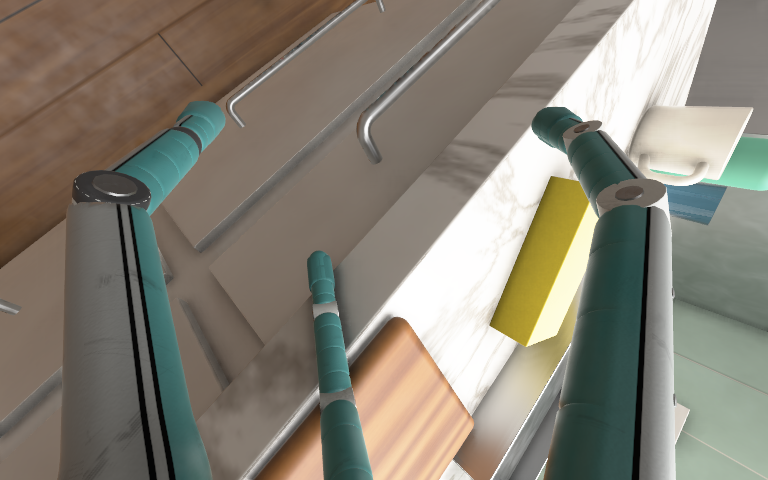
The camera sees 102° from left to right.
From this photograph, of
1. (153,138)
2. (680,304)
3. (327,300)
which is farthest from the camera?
(680,304)

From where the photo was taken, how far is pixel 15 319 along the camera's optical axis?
457mm

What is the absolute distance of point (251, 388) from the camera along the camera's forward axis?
0.170m

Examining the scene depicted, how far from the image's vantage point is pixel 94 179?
0.073m

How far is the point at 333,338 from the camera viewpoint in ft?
0.504

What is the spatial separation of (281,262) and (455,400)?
0.623ft

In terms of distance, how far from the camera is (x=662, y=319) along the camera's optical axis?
54mm

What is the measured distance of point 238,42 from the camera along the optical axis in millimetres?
844

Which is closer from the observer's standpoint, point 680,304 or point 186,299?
point 186,299

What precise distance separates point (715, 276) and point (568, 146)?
1023 mm

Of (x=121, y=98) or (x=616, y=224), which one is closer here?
(x=616, y=224)

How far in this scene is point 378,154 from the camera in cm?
26.9

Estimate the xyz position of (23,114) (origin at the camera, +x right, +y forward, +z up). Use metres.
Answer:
(-0.734, 0.640, 0.256)

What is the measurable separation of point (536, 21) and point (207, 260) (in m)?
0.489

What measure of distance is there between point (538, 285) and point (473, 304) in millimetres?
60

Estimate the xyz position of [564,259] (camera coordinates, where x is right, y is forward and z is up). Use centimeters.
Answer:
(14.2, 24.8, -1.5)

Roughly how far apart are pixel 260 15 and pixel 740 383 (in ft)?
5.083

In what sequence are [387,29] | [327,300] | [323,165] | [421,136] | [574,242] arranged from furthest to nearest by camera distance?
[387,29] → [323,165] → [421,136] → [574,242] → [327,300]

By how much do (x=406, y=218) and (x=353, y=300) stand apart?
63 mm

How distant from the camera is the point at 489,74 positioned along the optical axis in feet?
1.150

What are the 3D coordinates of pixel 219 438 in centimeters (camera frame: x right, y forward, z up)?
(-8.3, 15.9, -10.1)

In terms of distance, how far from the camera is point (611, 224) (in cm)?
7.4

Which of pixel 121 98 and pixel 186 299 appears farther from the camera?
pixel 121 98
